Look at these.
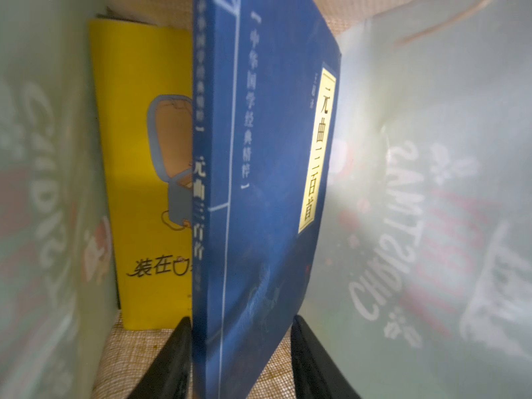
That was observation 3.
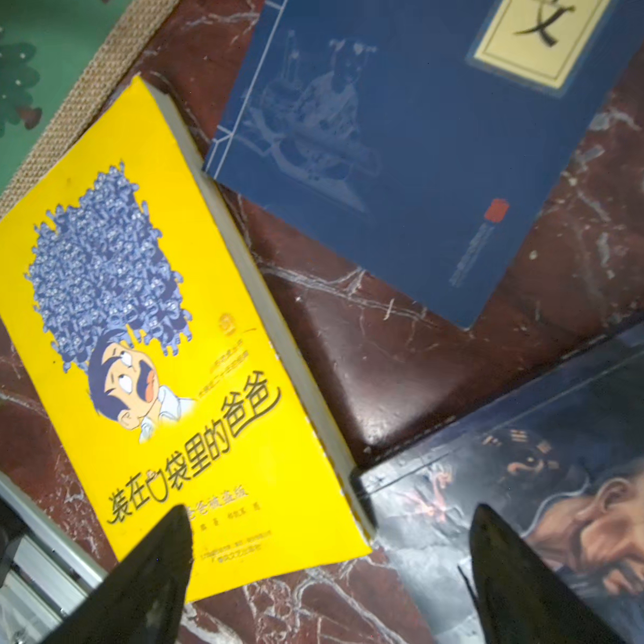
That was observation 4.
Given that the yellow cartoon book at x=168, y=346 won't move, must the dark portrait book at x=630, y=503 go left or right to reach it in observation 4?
left
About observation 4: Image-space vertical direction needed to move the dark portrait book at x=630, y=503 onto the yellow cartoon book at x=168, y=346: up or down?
up
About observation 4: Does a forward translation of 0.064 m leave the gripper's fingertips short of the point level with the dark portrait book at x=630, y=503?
no
